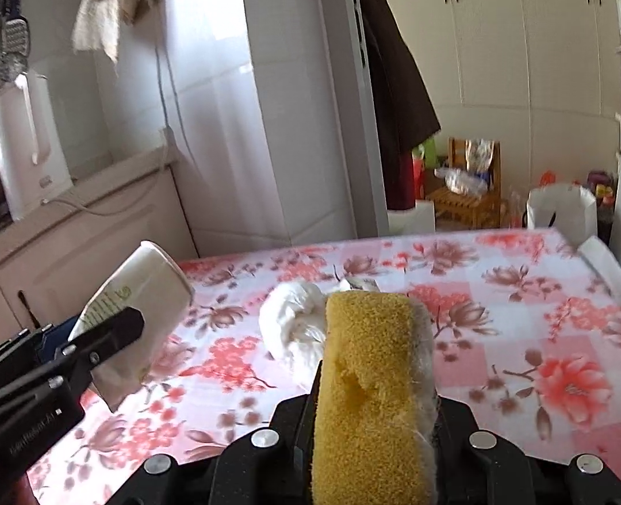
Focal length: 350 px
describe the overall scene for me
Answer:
A black gripper is working over a table covered with a pink and white floral cloth, with a white paper cup tilted at the left and a crumpled white bundle near the middle. A yellow spongy block sits in front of the camera at the bottom. Behind the table are white tiled walls, a doorway with a dark garment hanging by it, and a wooden chair with things piled on it.
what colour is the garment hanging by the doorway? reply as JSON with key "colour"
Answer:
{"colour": "dark brown"}
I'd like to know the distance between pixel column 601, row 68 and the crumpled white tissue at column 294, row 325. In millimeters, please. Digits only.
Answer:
2128
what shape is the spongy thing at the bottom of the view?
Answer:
Upright rectangular block
